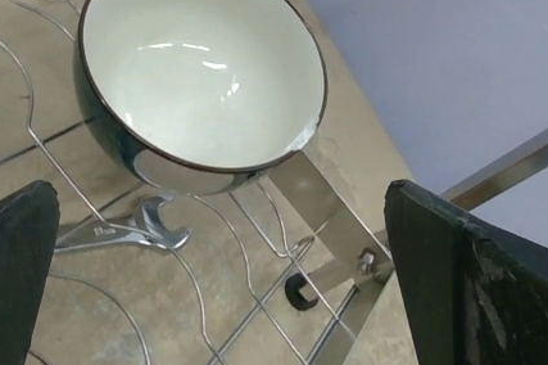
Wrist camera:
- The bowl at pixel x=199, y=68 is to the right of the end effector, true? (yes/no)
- No
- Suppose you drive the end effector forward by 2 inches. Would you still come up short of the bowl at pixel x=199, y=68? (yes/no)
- Yes
